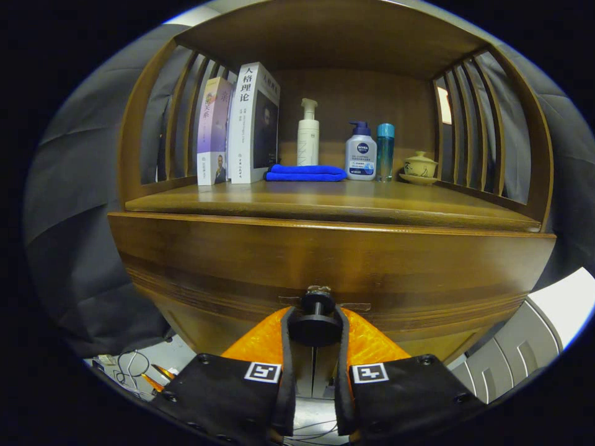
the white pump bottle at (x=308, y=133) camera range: 36.7 cm
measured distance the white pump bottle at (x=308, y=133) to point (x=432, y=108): 35.6 cm
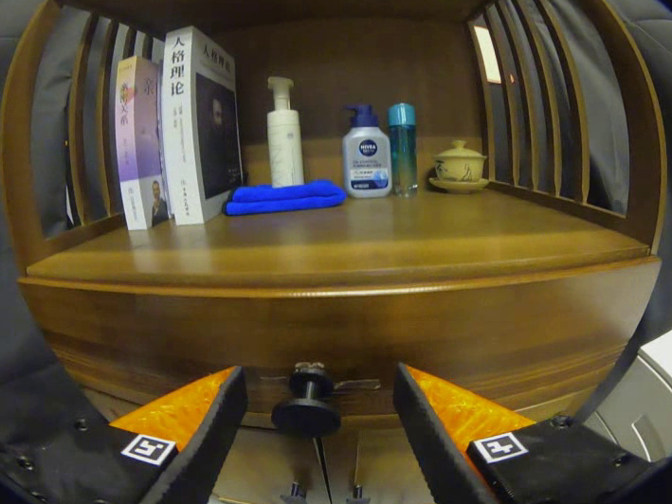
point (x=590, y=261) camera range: 15.0 cm
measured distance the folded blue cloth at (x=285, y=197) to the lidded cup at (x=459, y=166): 24.2 cm
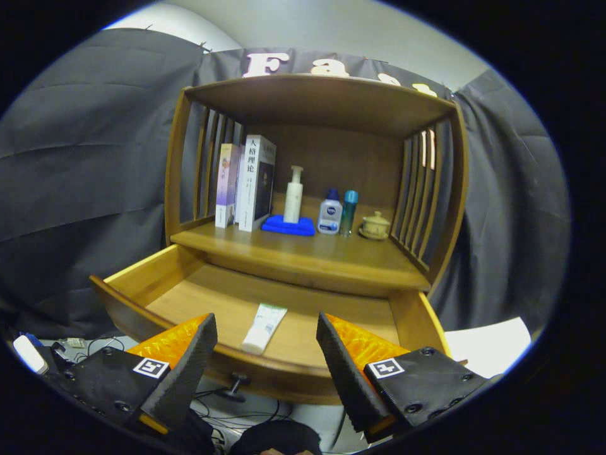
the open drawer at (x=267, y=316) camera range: 32.6 cm
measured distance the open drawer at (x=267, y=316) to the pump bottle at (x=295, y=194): 37.1 cm
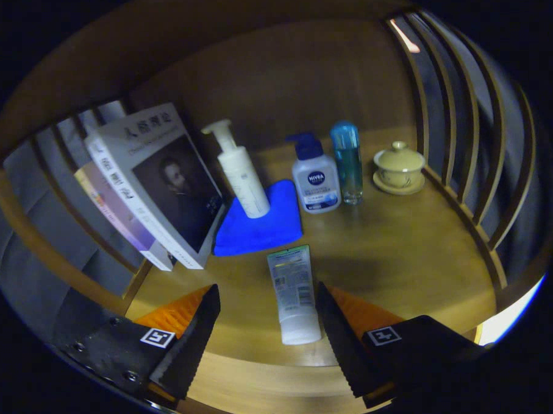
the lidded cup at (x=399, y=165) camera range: 24.7 cm
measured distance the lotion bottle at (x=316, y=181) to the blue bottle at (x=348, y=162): 5.3 cm
